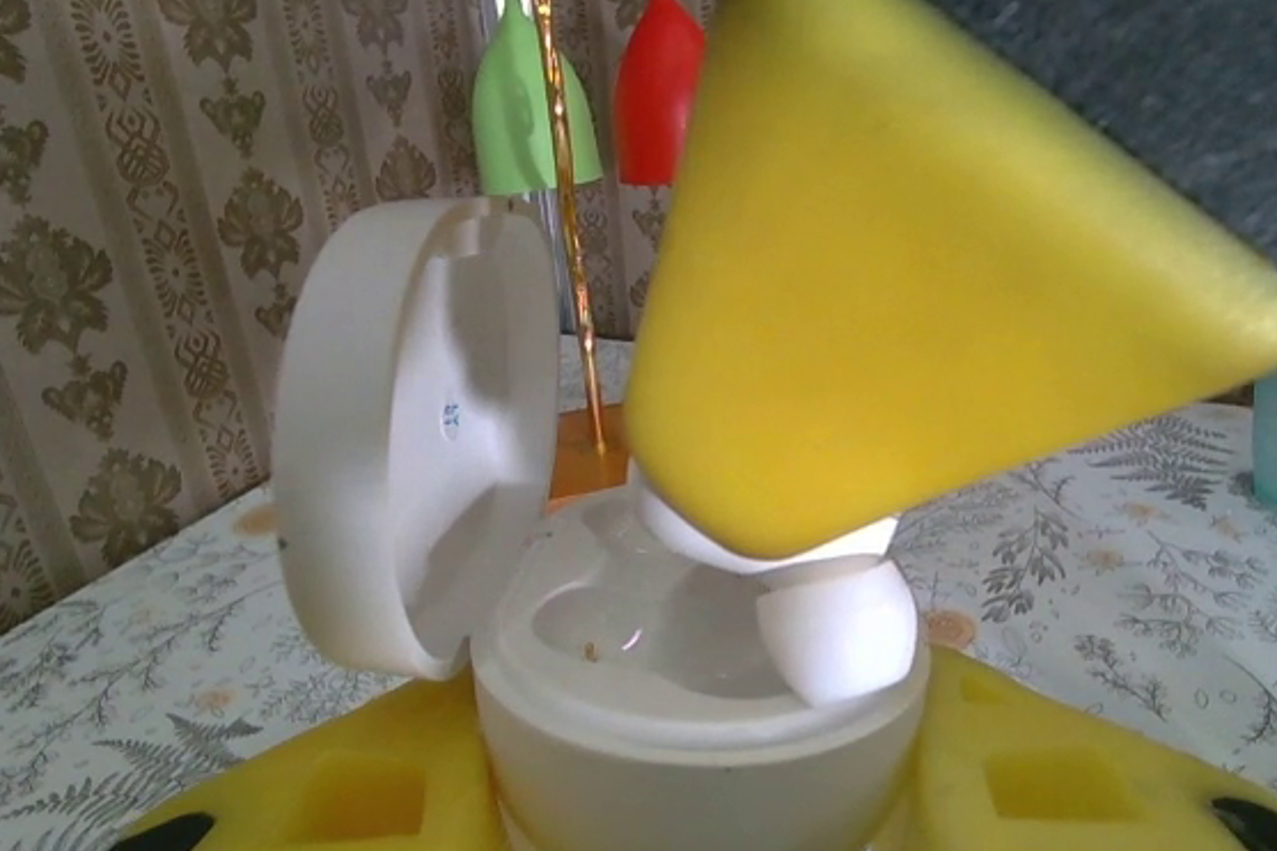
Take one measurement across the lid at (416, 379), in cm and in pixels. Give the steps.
Physical size: about 3.7 cm
Endpoints: (406, 674), (423, 202)
Size in the image = sqrt((423 - 406)^2 + (674 - 202)^2) = 472 px
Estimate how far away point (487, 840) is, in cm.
6.5
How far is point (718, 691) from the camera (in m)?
0.07
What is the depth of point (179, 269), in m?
0.54
